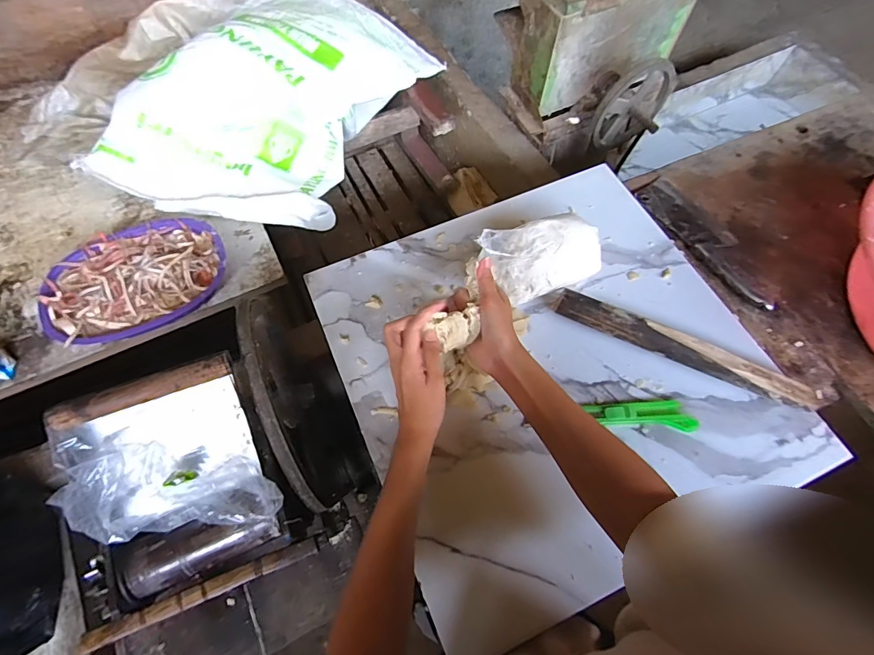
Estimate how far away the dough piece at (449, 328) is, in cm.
46.6
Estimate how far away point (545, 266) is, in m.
0.521
